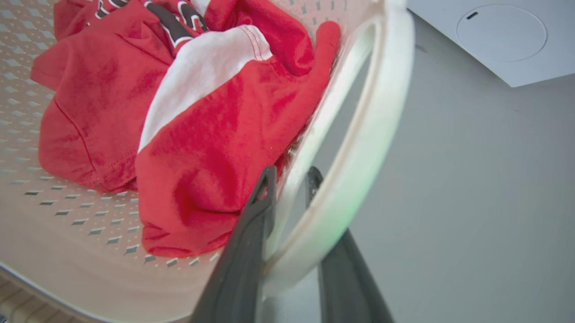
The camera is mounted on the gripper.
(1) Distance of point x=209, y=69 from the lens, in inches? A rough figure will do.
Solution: 6
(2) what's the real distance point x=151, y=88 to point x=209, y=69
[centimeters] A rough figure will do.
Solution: 5
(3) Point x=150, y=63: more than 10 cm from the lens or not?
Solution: Yes.
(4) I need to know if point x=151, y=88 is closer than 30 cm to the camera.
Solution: Yes.
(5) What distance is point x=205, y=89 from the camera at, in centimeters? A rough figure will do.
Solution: 16
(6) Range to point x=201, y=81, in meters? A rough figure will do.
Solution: 0.15
